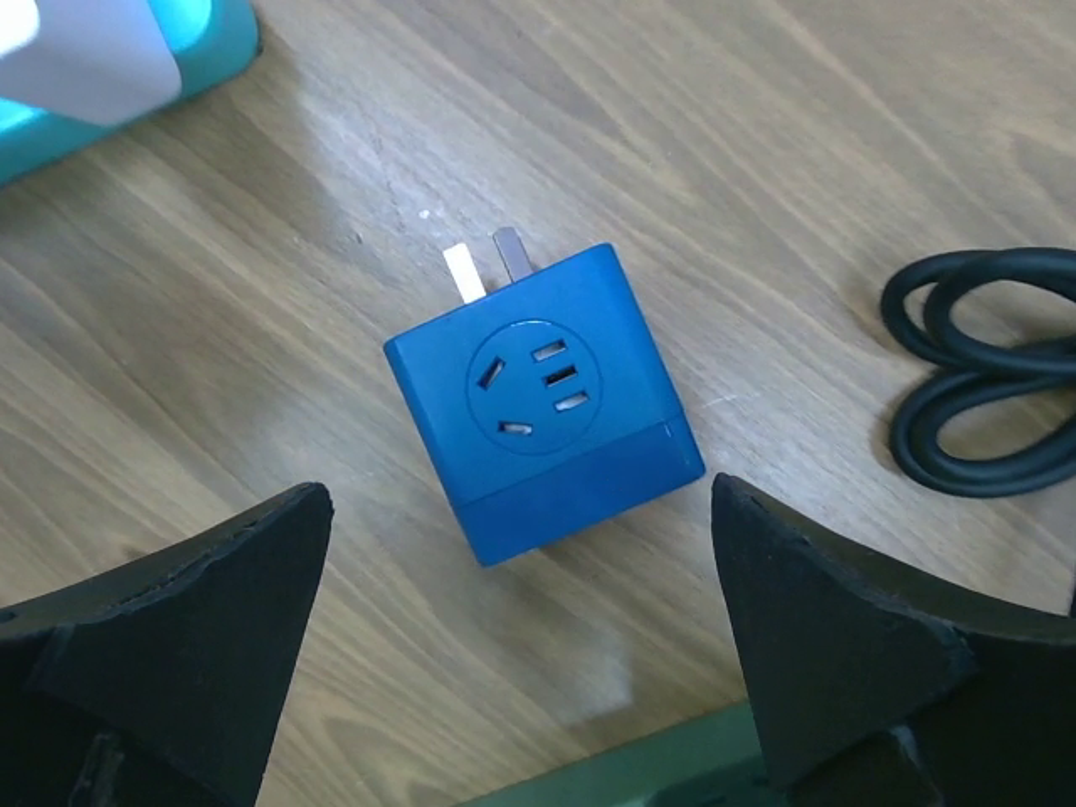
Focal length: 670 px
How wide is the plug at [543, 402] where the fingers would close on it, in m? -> 0.058m
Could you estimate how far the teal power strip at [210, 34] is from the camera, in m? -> 0.188m
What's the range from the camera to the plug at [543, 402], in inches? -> 6.0in
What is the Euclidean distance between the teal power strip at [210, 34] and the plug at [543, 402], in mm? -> 147mm
